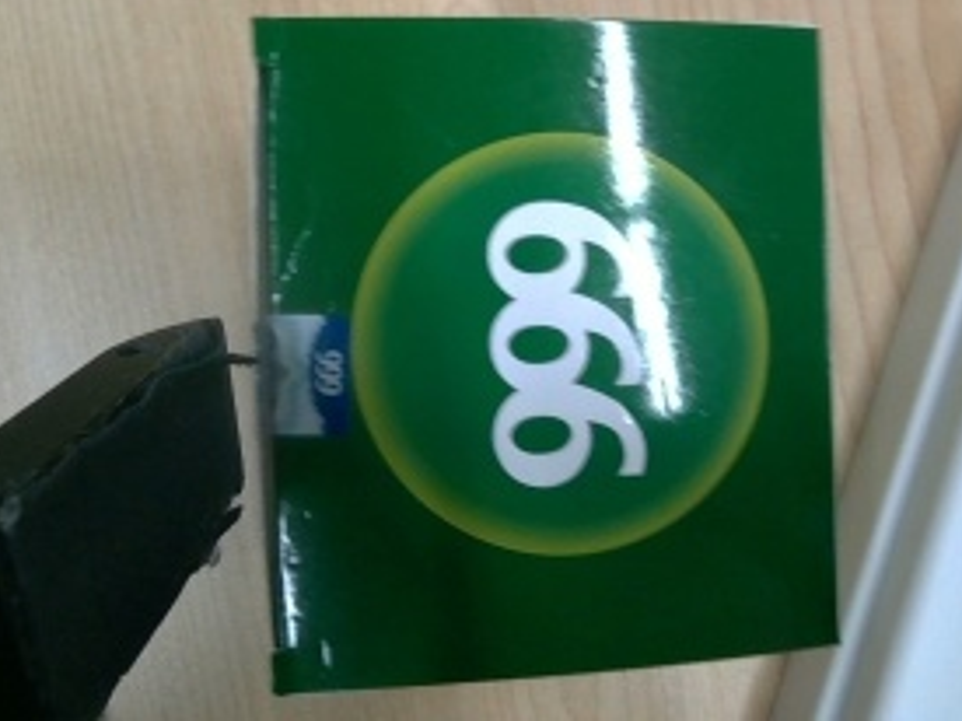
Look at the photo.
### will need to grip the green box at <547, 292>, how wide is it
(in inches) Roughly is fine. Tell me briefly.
The span of the green box at <547, 292> from edge to edge is 3 in.

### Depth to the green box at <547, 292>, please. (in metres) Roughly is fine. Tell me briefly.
From the viewpoint of this photo, the green box at <547, 292> is 0.10 m away.

